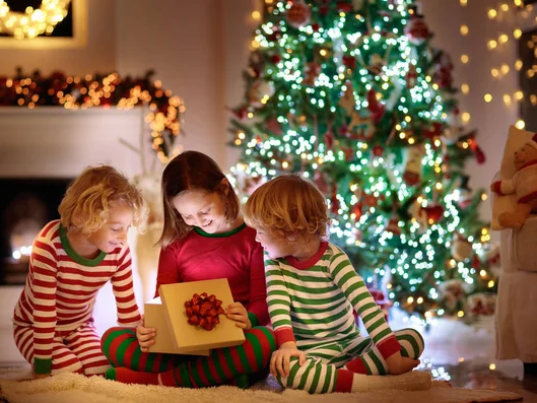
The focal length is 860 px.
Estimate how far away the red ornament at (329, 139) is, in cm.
412.5
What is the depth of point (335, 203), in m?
4.074
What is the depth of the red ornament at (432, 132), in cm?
416.8
